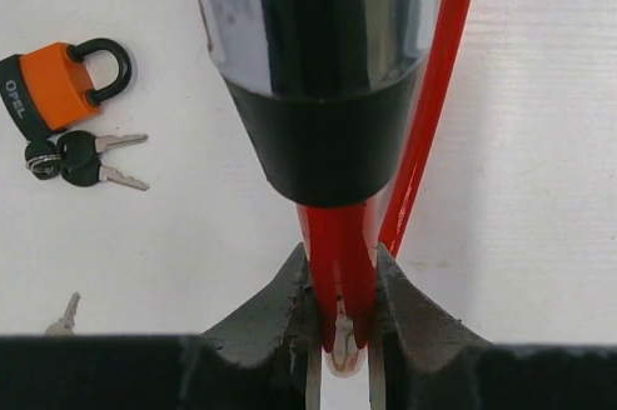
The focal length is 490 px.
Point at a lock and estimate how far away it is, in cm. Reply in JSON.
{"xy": [48, 90], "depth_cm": 26.3}
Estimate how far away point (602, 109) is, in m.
0.23
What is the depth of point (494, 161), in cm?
25.0
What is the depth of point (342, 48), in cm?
6.7
